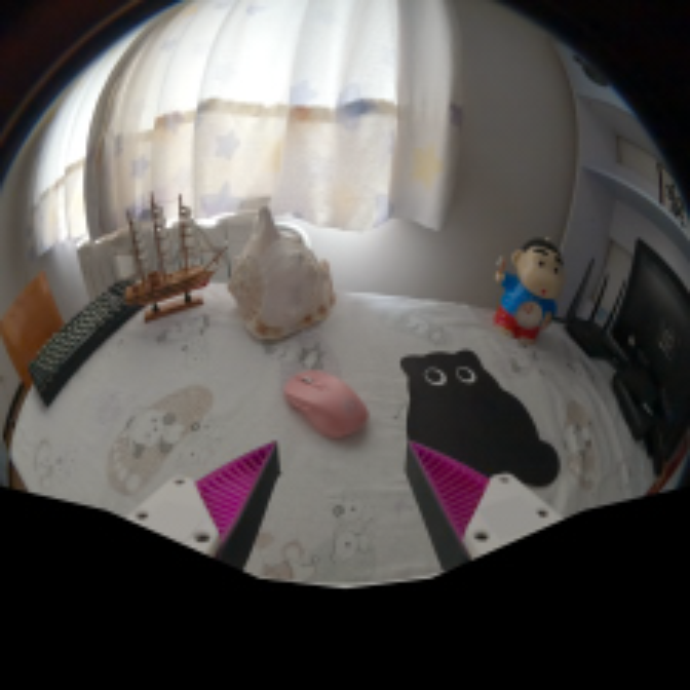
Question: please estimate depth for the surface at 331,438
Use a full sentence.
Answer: The distance between the lens and the surface at 331,438 is 298 mm.

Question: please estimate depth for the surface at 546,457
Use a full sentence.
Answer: The distance between the lens and the surface at 546,457 is 280 mm.

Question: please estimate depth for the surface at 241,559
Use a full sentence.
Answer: The distance between the lens and the surface at 241,559 is 67 mm.

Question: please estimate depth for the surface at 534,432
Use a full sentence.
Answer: The distance between the lens and the surface at 534,432 is 316 mm.

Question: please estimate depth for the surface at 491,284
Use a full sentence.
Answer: The distance between the lens and the surface at 491,284 is 776 mm.

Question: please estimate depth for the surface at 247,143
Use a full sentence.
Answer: The distance between the lens and the surface at 247,143 is 526 mm.

